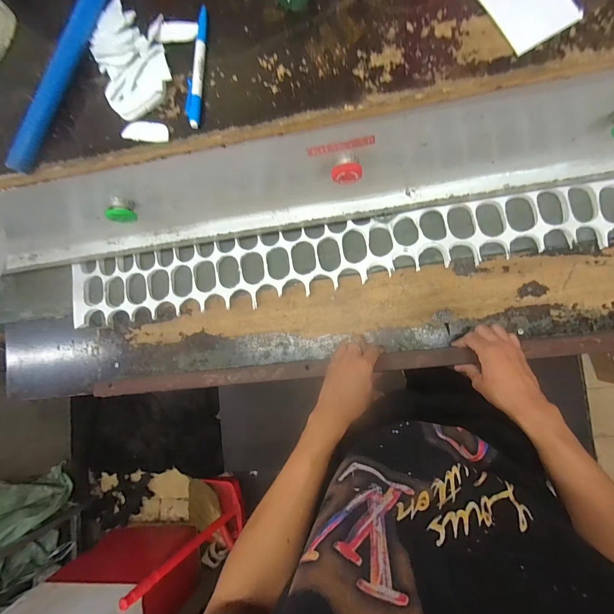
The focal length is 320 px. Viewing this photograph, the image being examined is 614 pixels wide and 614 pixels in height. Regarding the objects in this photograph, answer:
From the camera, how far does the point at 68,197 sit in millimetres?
627

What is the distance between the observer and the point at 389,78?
29.4 centimetres

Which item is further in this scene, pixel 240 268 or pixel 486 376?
pixel 240 268

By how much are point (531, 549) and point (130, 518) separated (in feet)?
7.135

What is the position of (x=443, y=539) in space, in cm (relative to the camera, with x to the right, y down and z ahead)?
(11.4, 19.4, 25.7)

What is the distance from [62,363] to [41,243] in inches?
10.16

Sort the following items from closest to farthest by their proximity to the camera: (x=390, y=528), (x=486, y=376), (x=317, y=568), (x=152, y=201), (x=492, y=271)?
(x=317, y=568) < (x=390, y=528) < (x=486, y=376) < (x=492, y=271) < (x=152, y=201)

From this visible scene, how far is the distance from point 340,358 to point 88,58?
474 millimetres

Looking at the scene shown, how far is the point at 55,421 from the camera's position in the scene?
6.062ft

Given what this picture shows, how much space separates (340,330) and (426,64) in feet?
1.296

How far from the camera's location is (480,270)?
52.1cm

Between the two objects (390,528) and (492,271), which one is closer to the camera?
(390,528)

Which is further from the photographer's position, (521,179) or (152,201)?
(152,201)

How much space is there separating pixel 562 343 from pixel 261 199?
539mm

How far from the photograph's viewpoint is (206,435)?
1.682 meters

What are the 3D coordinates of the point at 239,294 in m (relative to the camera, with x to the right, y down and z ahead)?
(-0.123, -0.024, 0.600)

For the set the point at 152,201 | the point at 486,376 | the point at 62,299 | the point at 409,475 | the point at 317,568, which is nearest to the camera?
the point at 317,568

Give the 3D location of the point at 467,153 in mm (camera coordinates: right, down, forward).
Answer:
(273, -259, 516)

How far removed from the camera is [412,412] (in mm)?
722

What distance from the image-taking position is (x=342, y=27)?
0.311 meters

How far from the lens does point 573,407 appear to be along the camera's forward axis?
48.83 inches

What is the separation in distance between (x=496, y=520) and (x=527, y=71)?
1.311 ft

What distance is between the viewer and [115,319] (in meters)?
0.660
